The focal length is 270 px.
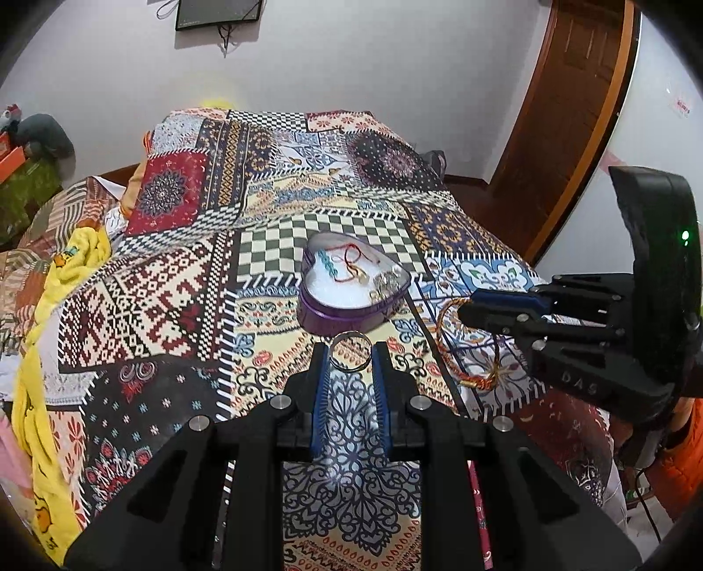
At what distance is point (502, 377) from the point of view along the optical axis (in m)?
0.204

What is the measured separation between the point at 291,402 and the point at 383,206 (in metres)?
0.338

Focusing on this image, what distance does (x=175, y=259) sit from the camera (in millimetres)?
235

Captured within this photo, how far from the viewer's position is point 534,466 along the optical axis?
0.046m

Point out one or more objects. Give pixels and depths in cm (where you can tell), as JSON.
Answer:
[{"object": "silver ring", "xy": [350, 352]}, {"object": "purple heart-shaped box", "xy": [347, 313], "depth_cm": 19.7}]

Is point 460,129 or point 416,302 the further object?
point 460,129

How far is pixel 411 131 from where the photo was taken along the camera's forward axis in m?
1.536

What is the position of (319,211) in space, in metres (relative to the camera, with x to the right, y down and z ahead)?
(-0.041, -0.088, 0.324)

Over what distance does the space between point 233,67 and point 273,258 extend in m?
1.300

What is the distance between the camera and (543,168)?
142.9cm

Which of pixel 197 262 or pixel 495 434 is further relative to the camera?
pixel 197 262

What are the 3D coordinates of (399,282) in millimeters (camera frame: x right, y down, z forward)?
(41, -1, 234)

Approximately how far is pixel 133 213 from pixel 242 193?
241 millimetres

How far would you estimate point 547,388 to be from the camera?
183 mm

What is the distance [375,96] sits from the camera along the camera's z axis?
1277 mm

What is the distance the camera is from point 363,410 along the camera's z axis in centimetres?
17.3

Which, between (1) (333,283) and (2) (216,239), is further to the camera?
(2) (216,239)

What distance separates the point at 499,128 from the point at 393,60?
3.559ft
